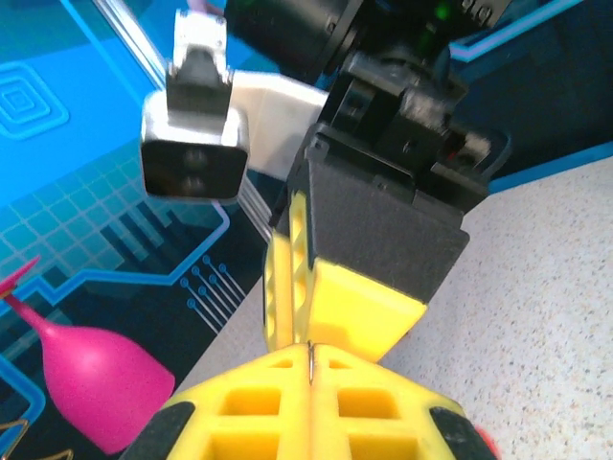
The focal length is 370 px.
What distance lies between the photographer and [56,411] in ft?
1.709

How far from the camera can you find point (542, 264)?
41.7cm

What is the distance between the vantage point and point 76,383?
30.3 cm

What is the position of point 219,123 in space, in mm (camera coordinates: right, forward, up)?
(-33, 141, 40)

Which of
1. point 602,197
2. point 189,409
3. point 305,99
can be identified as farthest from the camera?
point 602,197

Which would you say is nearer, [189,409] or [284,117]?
[189,409]

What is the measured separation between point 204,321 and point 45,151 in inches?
15.99

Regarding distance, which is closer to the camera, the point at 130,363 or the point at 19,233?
the point at 130,363

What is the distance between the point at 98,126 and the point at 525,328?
739 millimetres

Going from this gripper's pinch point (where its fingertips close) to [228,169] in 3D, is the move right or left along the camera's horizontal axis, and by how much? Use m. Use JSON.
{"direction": "left", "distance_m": 0.033}

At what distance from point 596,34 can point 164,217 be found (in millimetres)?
752

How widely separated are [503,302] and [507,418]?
13.6cm

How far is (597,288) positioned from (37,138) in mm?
786

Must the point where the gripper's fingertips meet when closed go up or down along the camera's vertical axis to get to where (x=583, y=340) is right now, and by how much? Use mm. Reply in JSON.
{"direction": "down", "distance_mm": 62}

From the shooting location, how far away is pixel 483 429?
0.998ft

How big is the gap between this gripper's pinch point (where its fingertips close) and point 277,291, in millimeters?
52

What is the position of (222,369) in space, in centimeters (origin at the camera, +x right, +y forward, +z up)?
(-14.1, 62.7, -23.6)

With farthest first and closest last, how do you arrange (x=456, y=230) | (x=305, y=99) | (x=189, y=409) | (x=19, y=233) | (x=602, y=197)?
(x=19, y=233) → (x=602, y=197) → (x=305, y=99) → (x=456, y=230) → (x=189, y=409)

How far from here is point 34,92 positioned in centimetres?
61.6

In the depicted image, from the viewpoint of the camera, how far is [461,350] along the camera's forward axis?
383 millimetres

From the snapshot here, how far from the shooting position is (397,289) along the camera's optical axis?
4.09 inches

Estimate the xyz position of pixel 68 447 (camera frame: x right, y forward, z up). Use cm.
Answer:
(-33.5, 52.0, -30.6)

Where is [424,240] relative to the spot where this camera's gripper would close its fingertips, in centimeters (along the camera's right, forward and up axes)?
(3.5, 2.1, 3.1)

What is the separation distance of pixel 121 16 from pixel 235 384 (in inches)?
35.08

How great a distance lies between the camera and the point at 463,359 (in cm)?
37.2

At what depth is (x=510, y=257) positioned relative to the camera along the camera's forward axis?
45.6cm
